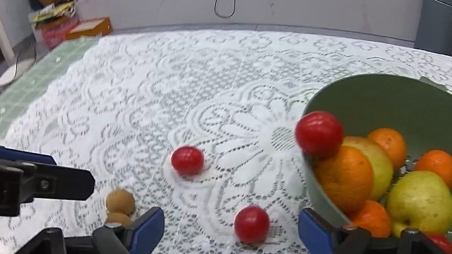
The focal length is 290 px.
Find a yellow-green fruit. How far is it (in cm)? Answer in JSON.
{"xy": [421, 201], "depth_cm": 17.1}
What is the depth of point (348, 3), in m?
1.423
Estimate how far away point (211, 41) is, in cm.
52.8
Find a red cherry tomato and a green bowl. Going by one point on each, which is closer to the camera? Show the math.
Red cherry tomato: at (319, 133), depth ~ 16.6 cm
Green bowl: at (431, 119), depth ~ 24.2 cm
Depths: 16.6 < 24.2
Closer: red cherry tomato
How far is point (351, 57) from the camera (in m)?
0.450
